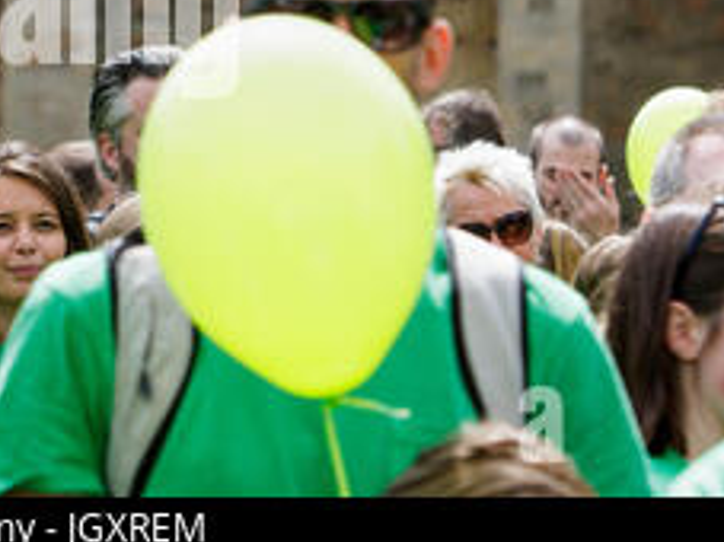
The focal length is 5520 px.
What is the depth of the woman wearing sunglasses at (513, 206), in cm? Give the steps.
Edges: (435, 172), (587, 244)
Physical size ≈ 35.0 cm
Apparent size = √((587 - 435)² + (244 - 172)²) = 168 px
Depth = focal length × physical size / apparent size = 5520 × 35.0 / 168 = 1150.0 cm
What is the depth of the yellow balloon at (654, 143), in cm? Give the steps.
Edges: (707, 91), (639, 201)
Physical size ≈ 37.1 cm
Apparent size = √((707 - 639)² + (201 - 91)²) = 129 px
Depth = focal length × physical size / apparent size = 5520 × 37.1 / 129 = 1587.5 cm
